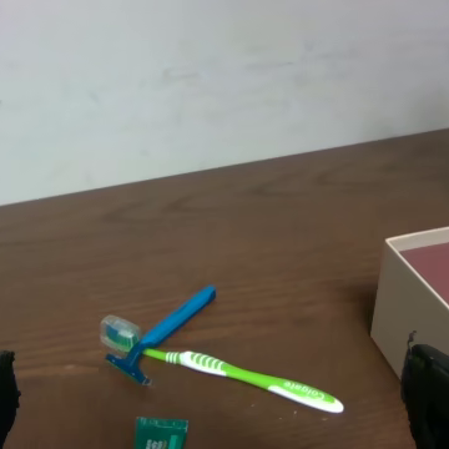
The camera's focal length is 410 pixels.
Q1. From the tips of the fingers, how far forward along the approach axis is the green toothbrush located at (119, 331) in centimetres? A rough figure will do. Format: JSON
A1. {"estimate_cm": 18}

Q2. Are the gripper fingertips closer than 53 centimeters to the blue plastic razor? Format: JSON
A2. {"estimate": true}

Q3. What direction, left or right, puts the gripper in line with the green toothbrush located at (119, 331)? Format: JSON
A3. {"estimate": "left"}

